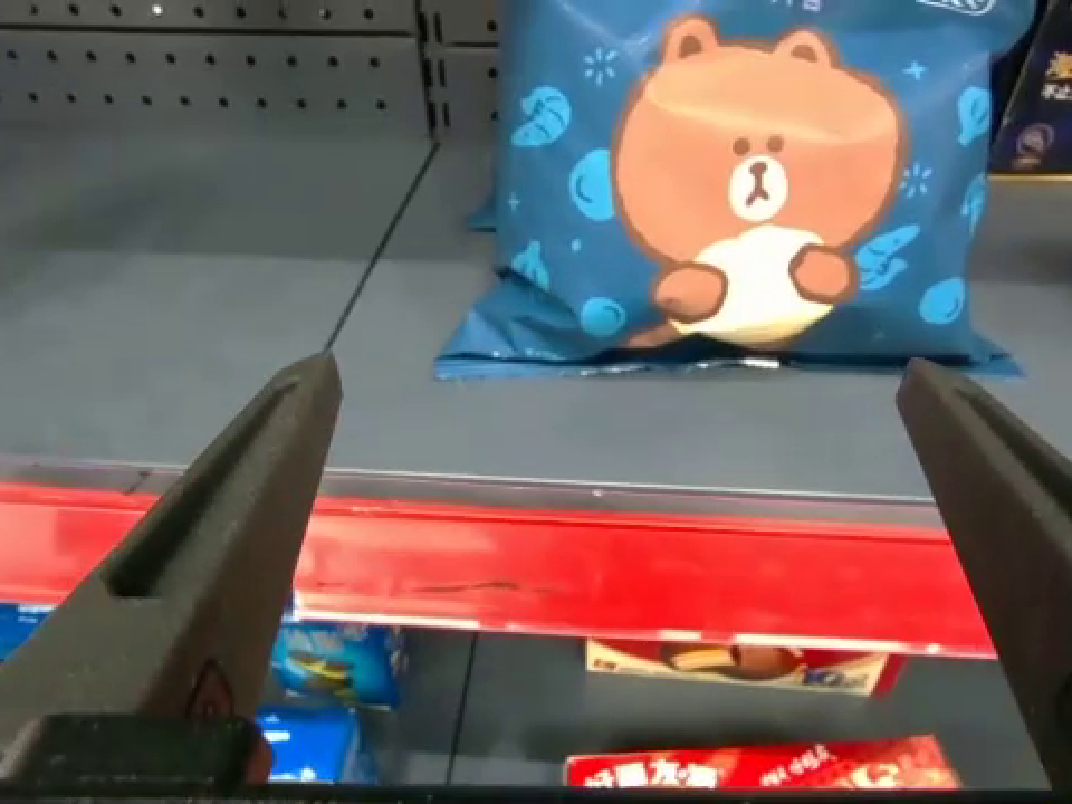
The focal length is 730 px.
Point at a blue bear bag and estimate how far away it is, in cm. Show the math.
Pixel: (742, 190)
Endpoints: (496, 188), (986, 188)
Size in the image = 986 − 496 = 490 px
True size ≈ 16.6 cm
Distance from the camera = focal length × true size ÷ size in the image = 730 × 16.6 ÷ 490 = 24.7 cm
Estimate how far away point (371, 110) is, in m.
0.451
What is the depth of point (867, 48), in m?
0.229
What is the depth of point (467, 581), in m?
0.234
